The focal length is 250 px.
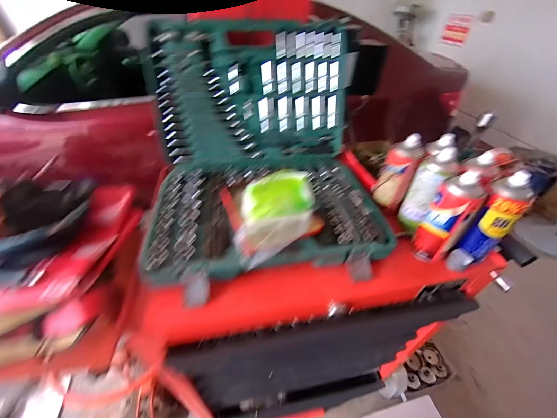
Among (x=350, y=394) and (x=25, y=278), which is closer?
(x=25, y=278)

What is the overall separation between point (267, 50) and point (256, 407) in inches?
43.60

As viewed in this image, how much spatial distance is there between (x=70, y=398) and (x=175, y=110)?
133.0cm

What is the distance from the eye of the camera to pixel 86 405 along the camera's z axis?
1.09 m

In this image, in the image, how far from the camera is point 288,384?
2.197ft

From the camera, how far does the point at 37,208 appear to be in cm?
50.2

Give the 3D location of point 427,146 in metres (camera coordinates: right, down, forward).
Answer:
(0.308, -0.130, 0.512)

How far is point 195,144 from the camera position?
25.07 inches

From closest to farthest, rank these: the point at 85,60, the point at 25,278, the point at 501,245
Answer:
1. the point at 25,278
2. the point at 501,245
3. the point at 85,60

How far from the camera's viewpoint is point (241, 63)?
1.931ft

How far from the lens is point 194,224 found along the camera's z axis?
47.6cm

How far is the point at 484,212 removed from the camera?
1.381 feet

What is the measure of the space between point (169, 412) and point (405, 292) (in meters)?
1.11

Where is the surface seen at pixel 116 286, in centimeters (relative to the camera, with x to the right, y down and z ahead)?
(-30.1, 14.4, 46.1)

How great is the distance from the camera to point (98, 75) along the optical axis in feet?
5.83

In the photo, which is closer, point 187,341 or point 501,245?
point 187,341

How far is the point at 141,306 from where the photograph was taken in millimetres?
386

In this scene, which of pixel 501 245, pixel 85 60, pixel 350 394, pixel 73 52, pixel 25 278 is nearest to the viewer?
pixel 25 278

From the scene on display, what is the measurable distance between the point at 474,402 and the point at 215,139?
1689 mm

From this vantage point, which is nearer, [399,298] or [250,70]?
[399,298]

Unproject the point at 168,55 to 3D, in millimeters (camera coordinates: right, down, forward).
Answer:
(-248, -346, 558)

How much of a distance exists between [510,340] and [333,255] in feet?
5.54

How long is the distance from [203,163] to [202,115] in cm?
11.7
